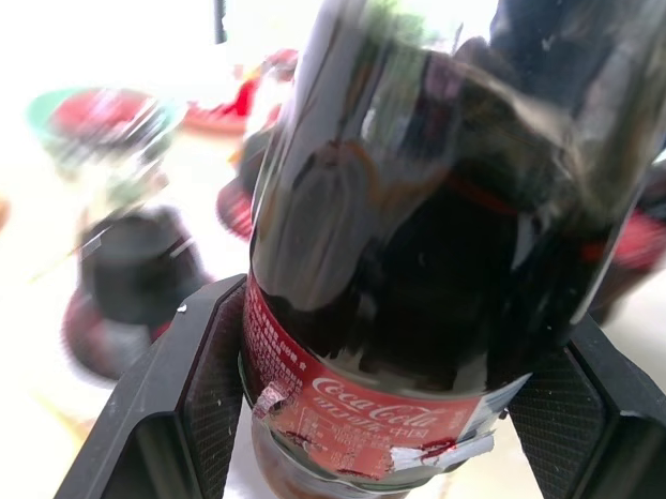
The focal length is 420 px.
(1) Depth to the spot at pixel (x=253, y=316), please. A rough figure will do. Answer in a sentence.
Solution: The camera is 69 millimeters from the spot at pixel (x=253, y=316).
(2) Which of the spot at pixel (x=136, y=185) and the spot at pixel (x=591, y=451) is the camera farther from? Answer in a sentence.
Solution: That's the spot at pixel (x=136, y=185).
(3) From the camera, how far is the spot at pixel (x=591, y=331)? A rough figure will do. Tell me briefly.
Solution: Maybe 71 millimeters.
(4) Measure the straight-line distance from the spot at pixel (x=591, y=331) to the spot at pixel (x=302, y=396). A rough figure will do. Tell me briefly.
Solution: Around 50 millimeters.
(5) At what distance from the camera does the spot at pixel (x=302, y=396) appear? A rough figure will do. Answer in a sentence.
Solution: The spot at pixel (x=302, y=396) sits about 64 millimeters away.
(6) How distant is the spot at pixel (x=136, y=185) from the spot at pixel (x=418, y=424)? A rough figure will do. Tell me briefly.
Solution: roughly 122 millimeters
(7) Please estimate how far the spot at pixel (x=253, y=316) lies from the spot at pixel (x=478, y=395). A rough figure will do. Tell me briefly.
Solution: Just about 37 millimeters.
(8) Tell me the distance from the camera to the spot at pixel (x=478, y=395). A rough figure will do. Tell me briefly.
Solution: 62 millimeters, roughly.
